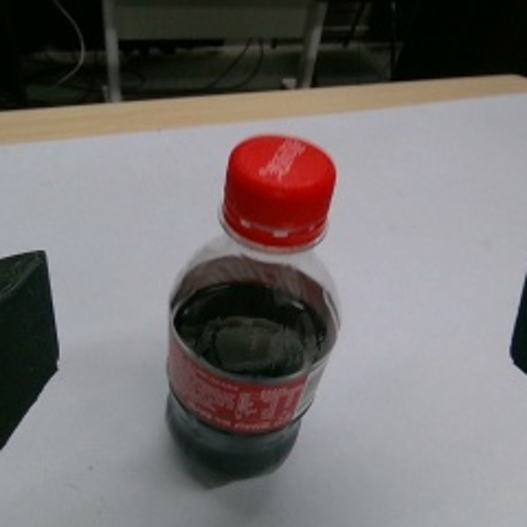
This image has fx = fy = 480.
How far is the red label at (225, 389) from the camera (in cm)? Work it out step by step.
Real size ≈ 4.7 cm
Opposite edges: (171, 373), (295, 411)
Apparent size = √((295 - 171)² + (411 - 373)²) = 130 px
Distance = focal length × real size / apparent size = 480 × 4.7 / 130 = 17.4 cm
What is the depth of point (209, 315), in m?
0.17
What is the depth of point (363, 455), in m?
0.24
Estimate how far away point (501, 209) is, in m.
0.42
